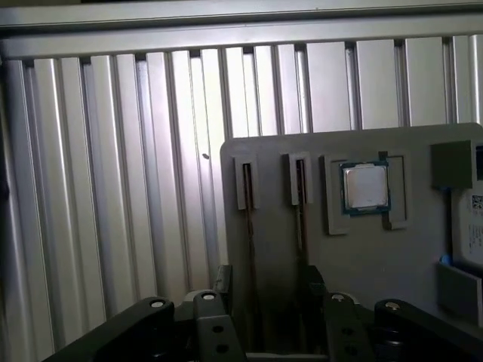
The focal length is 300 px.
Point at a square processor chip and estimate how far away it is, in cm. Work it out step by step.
Location: (364, 180)
Edges: (363, 163), (367, 213)
Apparent size = √((367 - 363)² + (213 - 163)²) = 50 px
Real size ≈ 3.6 cm
Depth = focal length · real size / apparent size = 300 · 3.6 / 50 = 21.6 cm
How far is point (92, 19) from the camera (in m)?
0.211
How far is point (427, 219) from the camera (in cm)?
22.8
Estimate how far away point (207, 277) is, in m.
0.226
